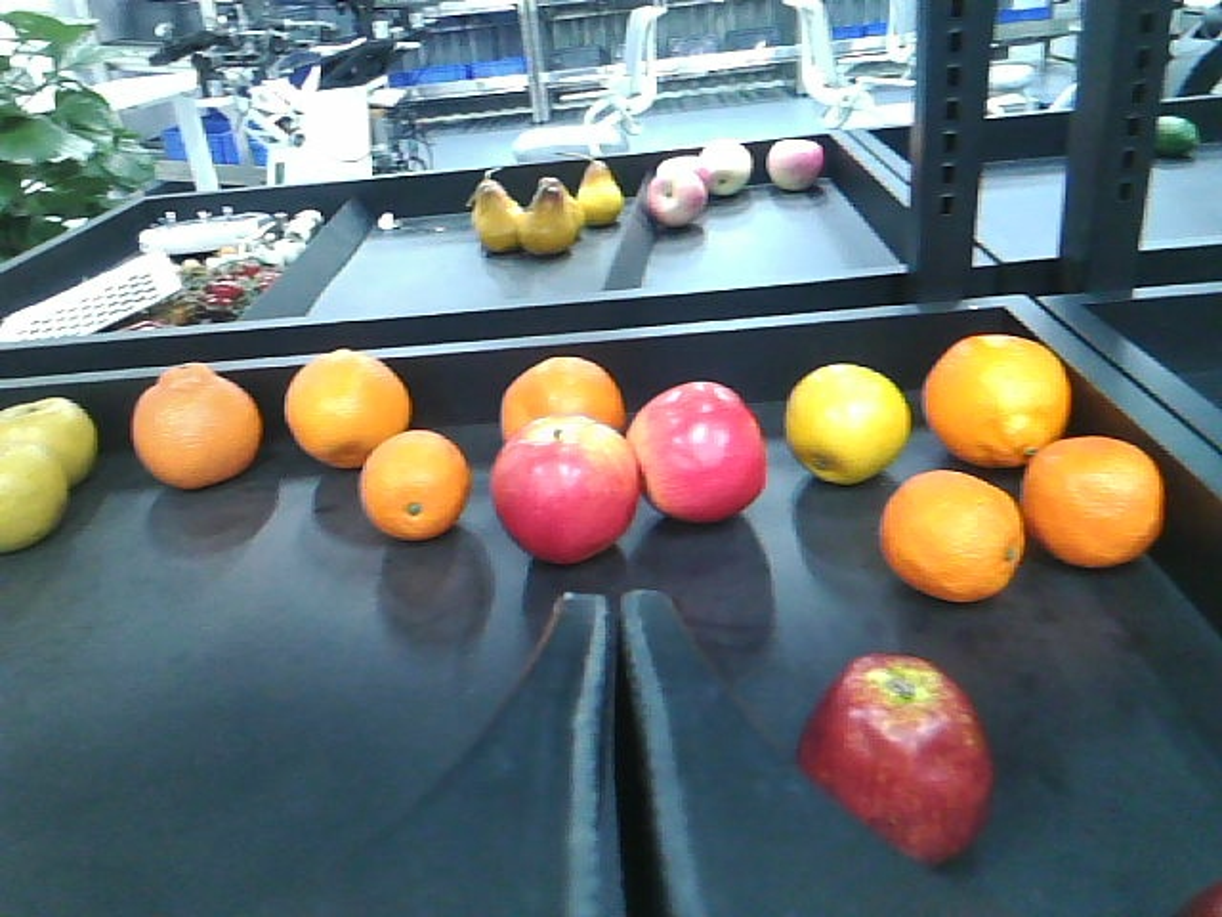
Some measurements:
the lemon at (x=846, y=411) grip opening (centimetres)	8.0
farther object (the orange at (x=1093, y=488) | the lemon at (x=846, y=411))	lemon
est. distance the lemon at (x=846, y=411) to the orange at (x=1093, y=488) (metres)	0.157
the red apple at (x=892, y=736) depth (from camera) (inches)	14.2
